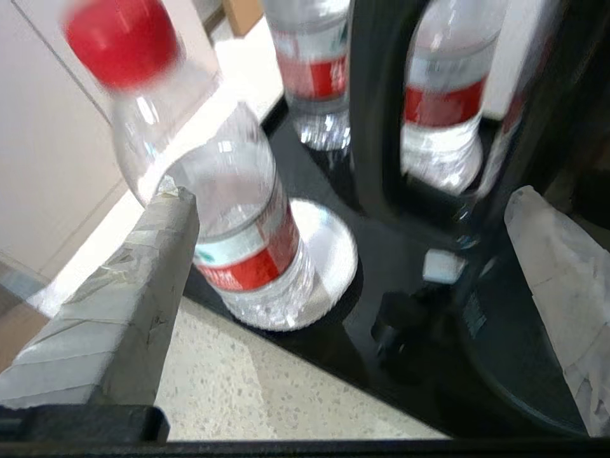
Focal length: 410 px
1. Find the depth of pixel (298, 54).
Pixel (298, 54) lies at roughly 262 millimetres from the camera.
2. Depth estimate for the kettle handle at (372, 114), please.
Relative to the camera, the kettle handle at (372, 114) sits at a depth of 133 millimetres.
3. What's the as-the-crow-flies distance from pixel (318, 222) to the kettle handle at (372, 114)?
The real-world distance between pixel (318, 222) and the kettle handle at (372, 114) is approximately 164 millimetres.
4. What is the distance between the camera and pixel (3, 53)?
Relative to the camera, pixel (3, 53) sits at a depth of 1046 millimetres.
5. I'm trying to tell which is farther from the camera, pixel (318, 222) or pixel (38, 23).
Depth comparison of pixel (318, 222) and pixel (38, 23): the farther is pixel (38, 23).
6. What distance is there between pixel (218, 18) and pixel (39, 57)?
In the real scene, pixel (218, 18) and pixel (39, 57) are separated by 983 millimetres, point to point.
